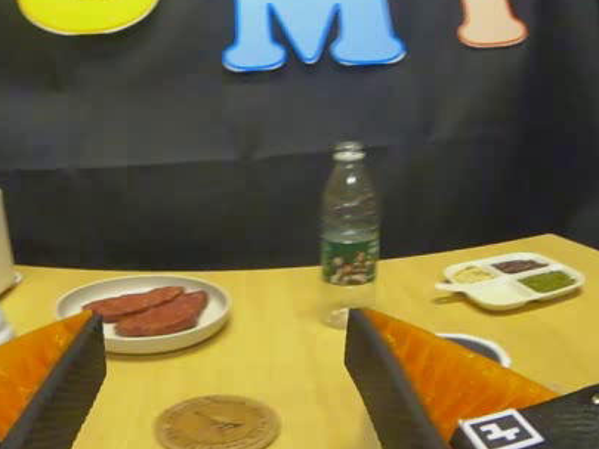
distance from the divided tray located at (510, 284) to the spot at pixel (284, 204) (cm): 43.9
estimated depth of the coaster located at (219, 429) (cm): 28.8
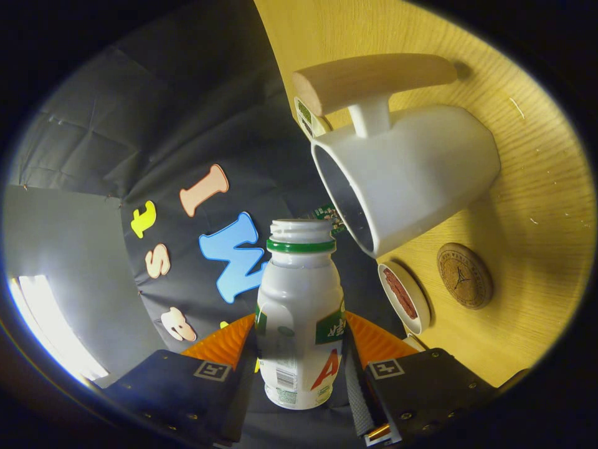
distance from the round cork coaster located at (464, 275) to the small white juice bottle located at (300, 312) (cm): 14.4
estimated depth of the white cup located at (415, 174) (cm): 6.7
